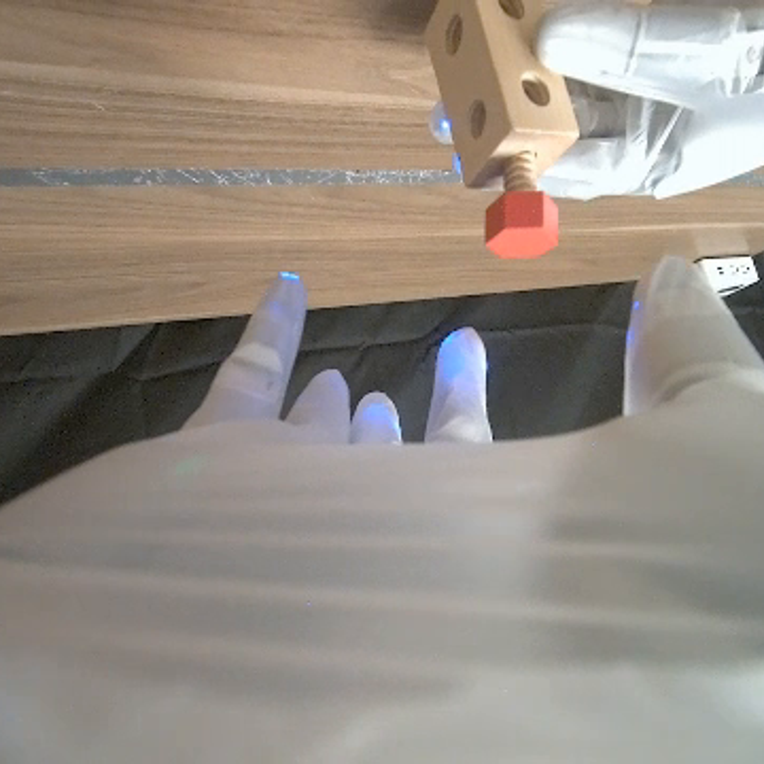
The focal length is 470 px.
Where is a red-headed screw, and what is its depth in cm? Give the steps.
Pixel: (518, 219)
Edges: (493, 205), (554, 205)
Span in pixels = 554 - 493 = 61 px
Actual span ≈ 2.1 cm
Distance = focal length · actual span / span in pixels = 470 · 2.1 / 61 = 16.2 cm
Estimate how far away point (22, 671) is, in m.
0.05
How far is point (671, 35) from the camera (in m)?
0.15
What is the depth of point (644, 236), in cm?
67.4
